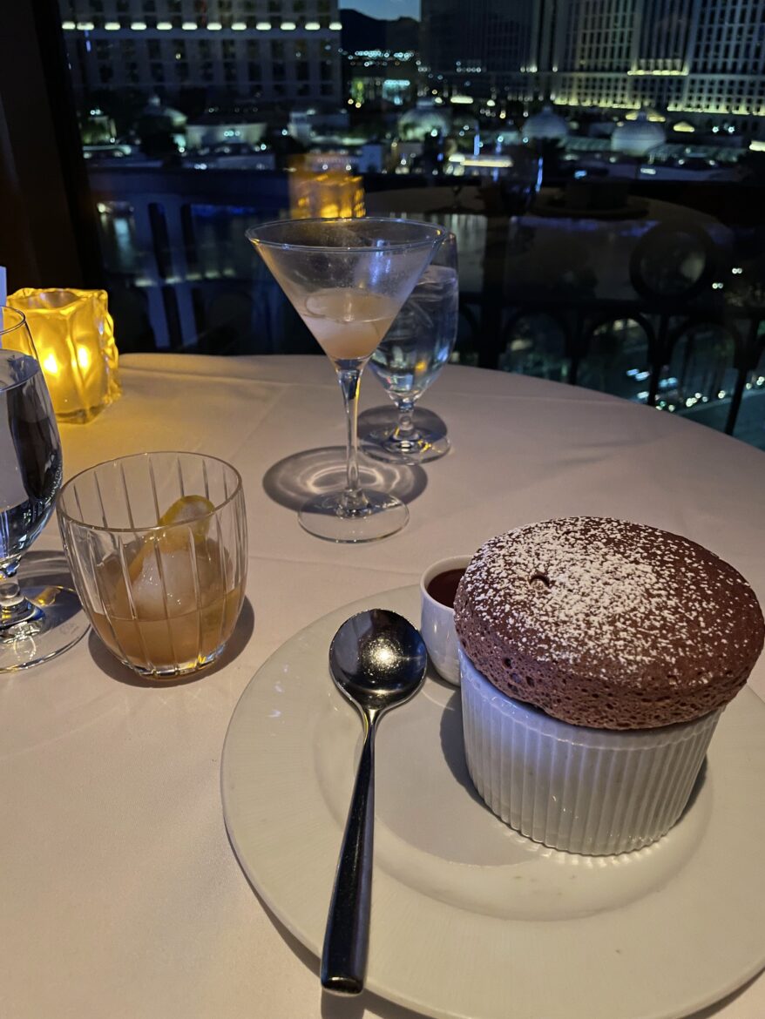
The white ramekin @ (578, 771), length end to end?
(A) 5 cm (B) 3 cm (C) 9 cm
(C) 9 cm
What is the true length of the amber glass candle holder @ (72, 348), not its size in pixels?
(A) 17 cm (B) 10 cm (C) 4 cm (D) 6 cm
(B) 10 cm
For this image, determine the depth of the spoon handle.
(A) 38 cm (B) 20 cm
(A) 38 cm
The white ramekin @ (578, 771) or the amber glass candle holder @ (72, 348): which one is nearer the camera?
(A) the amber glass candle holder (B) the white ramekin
(B) the white ramekin
